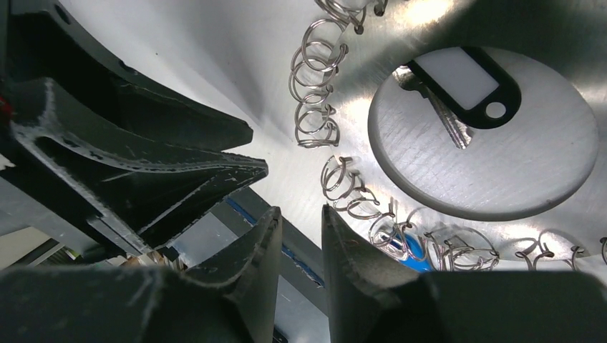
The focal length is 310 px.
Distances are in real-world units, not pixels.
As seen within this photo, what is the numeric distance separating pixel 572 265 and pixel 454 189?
0.06 m

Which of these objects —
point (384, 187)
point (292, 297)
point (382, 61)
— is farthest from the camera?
point (292, 297)

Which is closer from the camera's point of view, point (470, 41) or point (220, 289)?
point (220, 289)

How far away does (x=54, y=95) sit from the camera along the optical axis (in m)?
0.10

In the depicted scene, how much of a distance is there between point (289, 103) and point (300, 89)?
0.048ft

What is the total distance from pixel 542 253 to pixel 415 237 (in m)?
0.06

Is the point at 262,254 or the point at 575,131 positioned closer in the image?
the point at 262,254

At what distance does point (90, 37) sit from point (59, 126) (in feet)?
0.23

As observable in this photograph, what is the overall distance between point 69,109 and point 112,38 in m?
0.21

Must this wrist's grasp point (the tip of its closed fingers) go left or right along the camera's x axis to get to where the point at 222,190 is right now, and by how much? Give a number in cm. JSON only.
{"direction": "left", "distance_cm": 4.5}

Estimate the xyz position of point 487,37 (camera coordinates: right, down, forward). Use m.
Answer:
(0.063, -0.045, 0.104)

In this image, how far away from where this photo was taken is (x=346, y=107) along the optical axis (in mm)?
159

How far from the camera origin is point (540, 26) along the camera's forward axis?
0.10m

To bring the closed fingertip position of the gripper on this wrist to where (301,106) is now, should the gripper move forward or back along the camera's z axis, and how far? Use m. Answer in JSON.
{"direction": "forward", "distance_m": 0.030}

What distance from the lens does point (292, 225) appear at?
0.28 metres

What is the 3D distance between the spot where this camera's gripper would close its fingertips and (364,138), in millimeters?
51

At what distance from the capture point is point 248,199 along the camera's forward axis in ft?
1.01

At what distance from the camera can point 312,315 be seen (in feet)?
1.34

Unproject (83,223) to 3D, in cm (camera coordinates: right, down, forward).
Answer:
(-9.4, 2.3, 13.2)

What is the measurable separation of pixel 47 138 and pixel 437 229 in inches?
7.08

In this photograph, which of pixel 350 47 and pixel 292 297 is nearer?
pixel 350 47

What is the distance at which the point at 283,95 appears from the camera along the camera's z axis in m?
0.18

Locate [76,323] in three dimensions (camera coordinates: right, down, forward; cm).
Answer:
(-2.2, 1.5, 2.9)

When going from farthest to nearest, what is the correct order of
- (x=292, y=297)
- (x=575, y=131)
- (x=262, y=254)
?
(x=292, y=297), (x=575, y=131), (x=262, y=254)

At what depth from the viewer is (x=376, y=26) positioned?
12.7cm

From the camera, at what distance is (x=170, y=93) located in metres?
0.17

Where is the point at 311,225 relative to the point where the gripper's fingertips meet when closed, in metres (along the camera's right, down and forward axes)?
(0.009, 0.028, 0.110)
